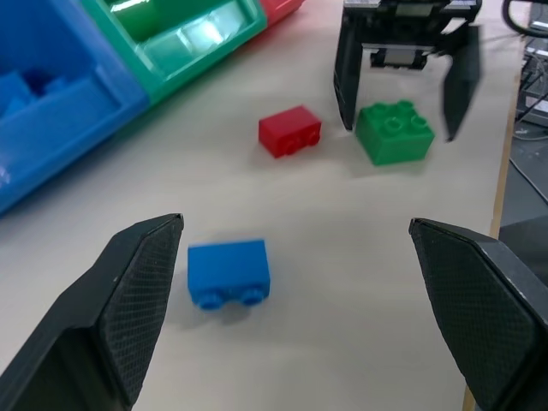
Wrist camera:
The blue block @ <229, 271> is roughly 31 millimeters across.
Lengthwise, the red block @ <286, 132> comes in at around 37 millimeters.
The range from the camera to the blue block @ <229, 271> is 132 millimeters.
